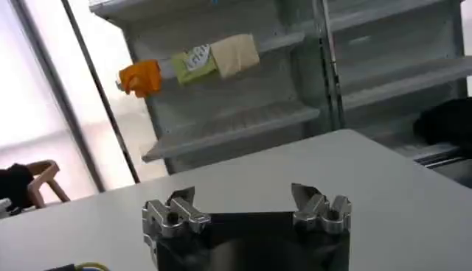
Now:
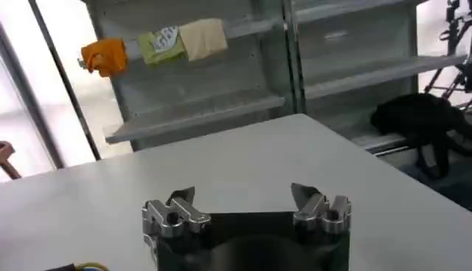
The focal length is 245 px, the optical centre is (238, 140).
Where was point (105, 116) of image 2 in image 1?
[139, 134]
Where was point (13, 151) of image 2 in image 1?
[58, 169]
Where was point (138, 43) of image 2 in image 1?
[171, 62]
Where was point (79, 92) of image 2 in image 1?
[115, 112]
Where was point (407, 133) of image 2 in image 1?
[459, 142]
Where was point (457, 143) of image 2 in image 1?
out of view
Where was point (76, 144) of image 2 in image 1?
[113, 162]
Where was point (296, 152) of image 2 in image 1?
[353, 174]
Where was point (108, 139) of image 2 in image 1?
[143, 157]
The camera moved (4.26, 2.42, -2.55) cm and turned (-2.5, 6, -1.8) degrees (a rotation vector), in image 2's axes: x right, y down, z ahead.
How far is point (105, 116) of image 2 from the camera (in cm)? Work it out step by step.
In image 1: (139, 134)
Lens distortion: small
Corrected for the turn = (139, 134) rotated by (2.5, -6, 1.8) degrees = (108, 119)
Shift in x = 108 − 105 = 3 px, too small to triangulate
Estimated depth ≈ 174.4 cm
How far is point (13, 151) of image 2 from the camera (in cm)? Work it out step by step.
In image 1: (58, 169)
Lens distortion: small
Corrected for the turn = (58, 169) rotated by (2.5, -6, 1.8) degrees = (15, 154)
Shift in y = 154 − 151 = 3 px, too small to triangulate
Estimated depth ≈ 153.0 cm
